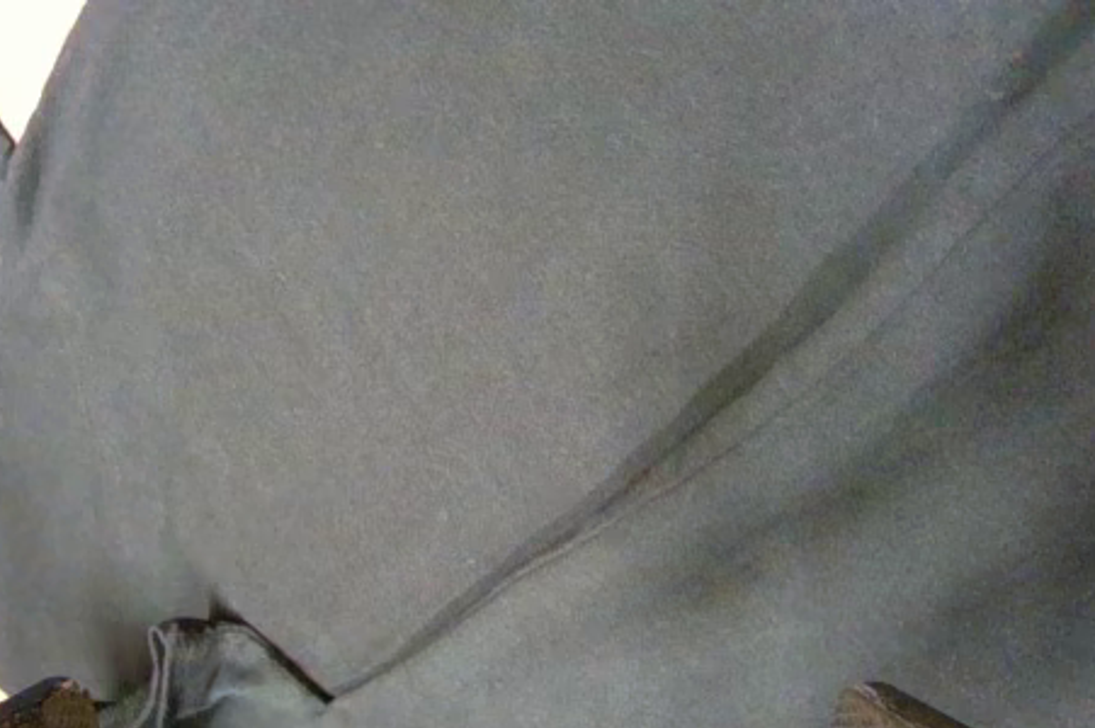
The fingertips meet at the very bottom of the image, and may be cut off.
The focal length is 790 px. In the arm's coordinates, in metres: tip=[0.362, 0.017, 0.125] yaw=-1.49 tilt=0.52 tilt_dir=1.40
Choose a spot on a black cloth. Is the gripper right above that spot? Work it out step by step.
Black cloth: at (617, 355)
Where the gripper would land: (711, 434)
Error right in the image ≈ -0.027 m
Error up in the image ≈ 0.018 m
Image right, in the arm's axes = (cos(yaw), sin(yaw)) = (cos(-1.49), sin(-1.49)) = (0.081, -0.997)
Image up, in the arm's axes = (-sin(yaw), cos(yaw)) = (0.997, 0.081)
Move = error right × image right + error up × image up = -0.027 × (0.081, -0.997) + 0.018 × (0.997, 0.081) = (0.016, 0.028) m
New position = tip + move = (0.362, 0.017) + (0.016, 0.028) = (0.378, 0.045) m
Distance to move = √(0.016² + 0.028²) = 0.032 m
Lined up (within 0.02 m)? 0.032 ≥ 0.02, so no
